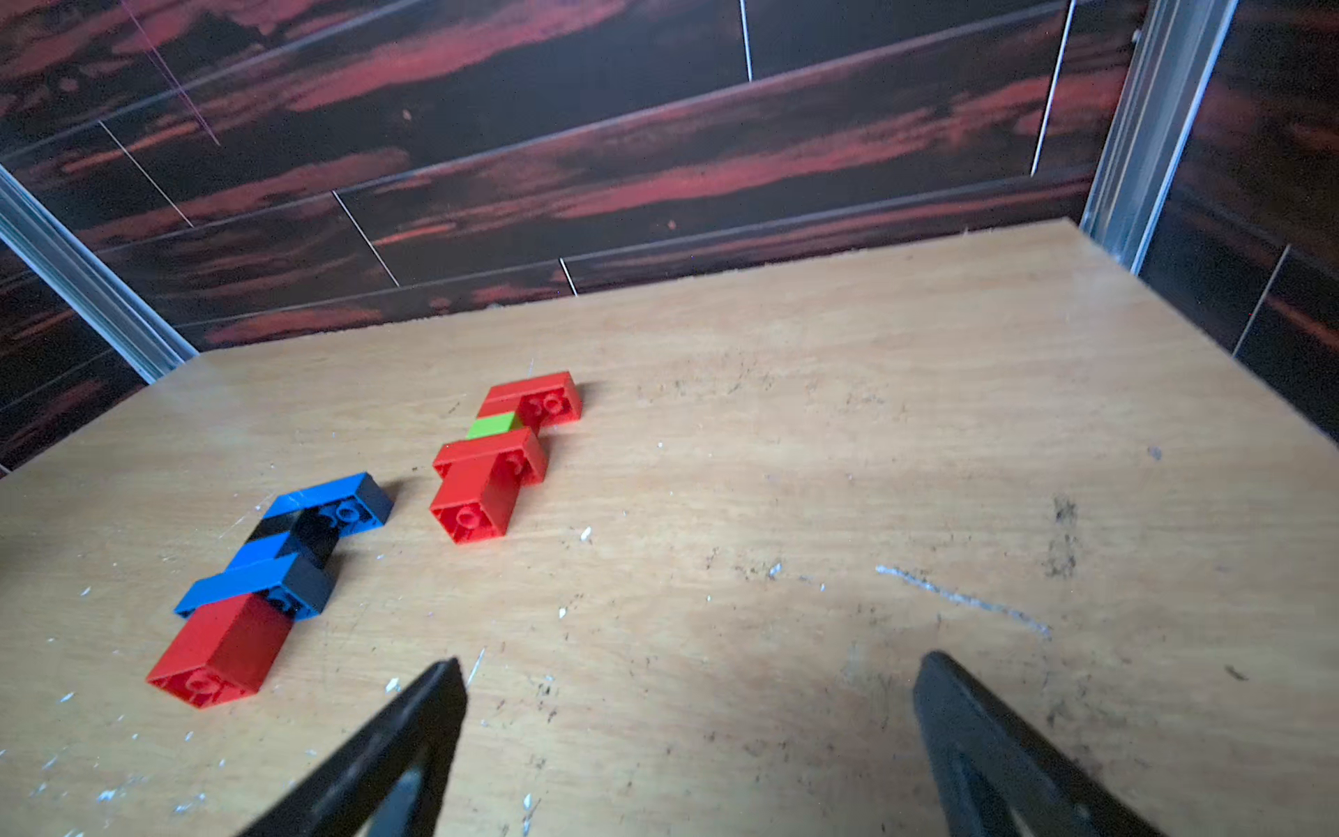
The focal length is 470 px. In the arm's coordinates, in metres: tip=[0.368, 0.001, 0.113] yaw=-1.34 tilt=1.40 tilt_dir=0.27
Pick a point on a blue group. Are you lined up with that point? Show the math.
Blue group: at (291, 559)
Going straight down, the gripper lands: below the picture
Gap right in the picture ≈ -0.242 m
Gap up in the picture ≈ 0.117 m
Picture right, in the arm's axes = (cos(yaw), sin(yaw)) = (cos(-1.34), sin(-1.34)) = (0.229, -0.973)
Picture up, in the arm's axes = (-sin(yaw), cos(yaw)) = (0.973, 0.229)
Move = gap right × picture right + gap up × picture up = -0.242 × (0.229, -0.973) + 0.117 × (0.973, 0.229) = (0.058, 0.262) m
Target = tip + move = (0.368, 0.001) + (0.058, 0.262) = (0.426, 0.263) m
Distance to move = √(0.058² + 0.262²) = 0.268 m
Lined up (within 0.02 m)? 0.268 ≥ 0.02, so no
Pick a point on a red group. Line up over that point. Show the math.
Red group: at (501, 457)
Going straight down, the gripper lands: below the picture
Gap right in the picture ≈ -0.130 m
Gap up in the picture ≈ 0.171 m
Picture right, in the arm's axes = (cos(yaw), sin(yaw)) = (cos(-1.34), sin(-1.34)) = (0.229, -0.973)
Picture up, in the arm's axes = (-sin(yaw), cos(yaw)) = (0.973, 0.229)
Move = gap right × picture right + gap up × picture up = -0.130 × (0.229, -0.973) + 0.171 × (0.973, 0.229) = (0.137, 0.166) m
Target = tip + move = (0.368, 0.001) + (0.137, 0.166) = (0.505, 0.167) m
Distance to move = √(0.137² + 0.166²) = 0.215 m
Lined up before the move (within 0.02 m)? 0.215 ≥ 0.02, so no
